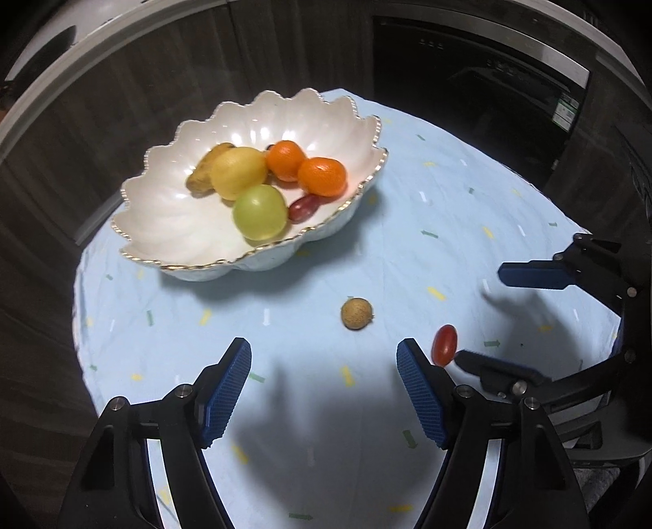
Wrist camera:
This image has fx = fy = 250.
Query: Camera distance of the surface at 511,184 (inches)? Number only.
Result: 9.1
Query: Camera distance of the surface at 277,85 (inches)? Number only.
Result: 19.8
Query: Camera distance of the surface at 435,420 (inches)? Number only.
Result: 2.7
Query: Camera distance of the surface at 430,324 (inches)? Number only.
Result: 6.9
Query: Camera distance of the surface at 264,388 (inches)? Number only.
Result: 6.4
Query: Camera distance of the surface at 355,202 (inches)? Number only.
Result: 6.3
